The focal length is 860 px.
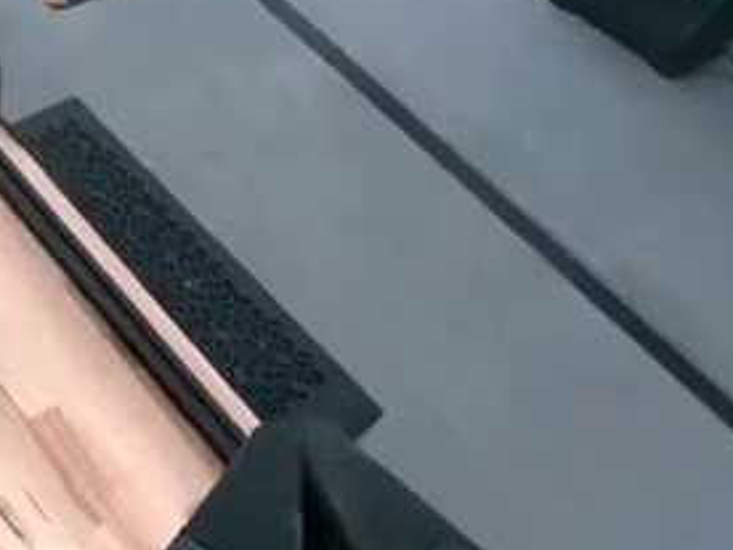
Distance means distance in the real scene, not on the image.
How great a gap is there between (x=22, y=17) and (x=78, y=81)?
0.262 m

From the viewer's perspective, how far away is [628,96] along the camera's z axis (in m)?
2.690

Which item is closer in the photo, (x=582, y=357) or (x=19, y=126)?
(x=19, y=126)

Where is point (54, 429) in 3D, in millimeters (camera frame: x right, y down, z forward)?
(-222, 110, 584)

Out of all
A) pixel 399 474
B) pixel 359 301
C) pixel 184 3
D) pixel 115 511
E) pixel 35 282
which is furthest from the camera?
pixel 184 3

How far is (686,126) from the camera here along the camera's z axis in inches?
106.09

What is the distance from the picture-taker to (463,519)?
1.657 metres

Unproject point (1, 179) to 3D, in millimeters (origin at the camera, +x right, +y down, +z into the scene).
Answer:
(-305, -81, 685)

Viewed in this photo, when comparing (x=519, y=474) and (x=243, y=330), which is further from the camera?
(x=519, y=474)

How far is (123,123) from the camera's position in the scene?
1.978 m

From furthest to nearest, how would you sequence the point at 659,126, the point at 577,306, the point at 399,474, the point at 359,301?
the point at 659,126
the point at 577,306
the point at 359,301
the point at 399,474

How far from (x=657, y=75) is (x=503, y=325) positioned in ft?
3.975

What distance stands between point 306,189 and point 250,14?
0.642 meters

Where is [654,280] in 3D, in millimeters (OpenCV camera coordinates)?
(675, 17, 2243)

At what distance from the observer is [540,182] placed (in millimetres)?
2332

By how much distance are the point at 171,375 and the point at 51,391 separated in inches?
3.50

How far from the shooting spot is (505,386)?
6.182 feet

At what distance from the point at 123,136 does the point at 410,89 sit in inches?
32.19

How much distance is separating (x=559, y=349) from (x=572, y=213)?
1.440 ft

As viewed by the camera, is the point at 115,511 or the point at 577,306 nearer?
the point at 115,511

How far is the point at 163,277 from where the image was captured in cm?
103.4

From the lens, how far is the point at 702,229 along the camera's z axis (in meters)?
2.426

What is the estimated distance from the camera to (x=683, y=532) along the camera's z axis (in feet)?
5.952
